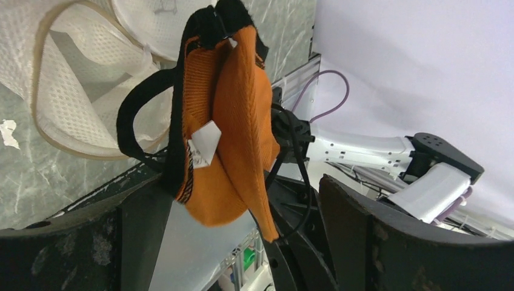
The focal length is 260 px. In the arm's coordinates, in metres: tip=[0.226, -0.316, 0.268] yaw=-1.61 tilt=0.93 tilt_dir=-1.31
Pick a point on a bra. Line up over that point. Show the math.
Bra: at (233, 115)
Where the gripper would land: (245, 177)
Gap right in the picture: about -0.001 m
Gap up in the picture: about 0.039 m
Picture right, in the arm's axes = (cos(yaw), sin(yaw)) = (cos(-1.61), sin(-1.61)) = (-0.039, -0.999)
Picture up, in the arm's axes = (-sin(yaw), cos(yaw)) = (0.999, -0.039)
Move = gap right * picture right + gap up * picture up = -0.001 * (-0.039, -0.999) + 0.039 * (0.999, -0.039) = (0.039, -0.001) m
Goal = tip + move = (0.226, -0.316) + (0.039, -0.001) = (0.265, -0.317) m
Distance to move = sqrt(0.039^2 + (-0.001)^2) = 0.039 m
Lined up to begin with (within 0.02 m)? 0.039 >= 0.02, so no
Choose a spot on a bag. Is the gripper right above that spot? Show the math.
Bag: at (91, 79)
Where the gripper would land: (245, 177)
Gap right in the picture: about 0.026 m, ignoring height (the point only appears left of the landing spot because of the viewpoint)
Gap up in the picture: about -0.015 m, ignoring height (the point only appears above the landing spot because of the viewpoint)
Picture right, in the arm's axes = (cos(yaw), sin(yaw)) = (cos(-1.61), sin(-1.61)) = (-0.039, -0.999)
Picture up, in the arm's axes = (-sin(yaw), cos(yaw)) = (0.999, -0.039)
Move = gap right * picture right + gap up * picture up = 0.026 * (-0.039, -0.999) + (-0.015) * (0.999, -0.039) = (-0.016, -0.025) m
Goal = tip + move = (0.226, -0.316) + (-0.016, -0.025) = (0.210, -0.341) m
Distance to move = sqrt((-0.016)^2 + (-0.025)^2) = 0.030 m
Lined up (within 0.02 m)? 0.030 >= 0.02, so no
